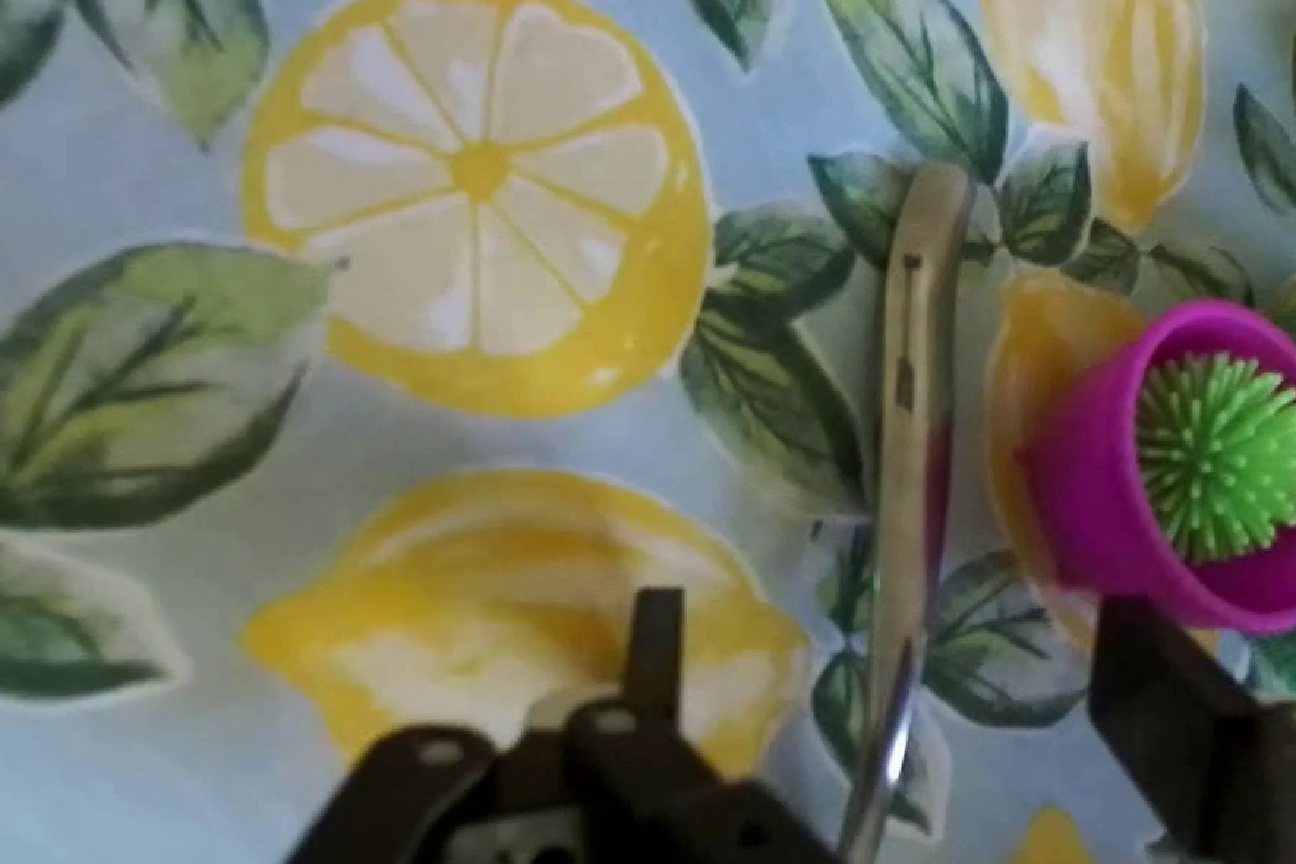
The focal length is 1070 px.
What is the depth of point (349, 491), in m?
0.155
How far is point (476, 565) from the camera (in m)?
0.161
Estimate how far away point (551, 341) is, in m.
0.172
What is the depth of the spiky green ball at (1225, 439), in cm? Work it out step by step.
Real span ≈ 3.7 cm
Opposite edges: (1197, 355), (1262, 548)
Span in the image = sqrt((1262 - 1197)^2 + (548 - 355)^2) = 204 px
Depth = focal length * real span / span in the image = 1070 * 3.7 / 204 = 19.4 cm
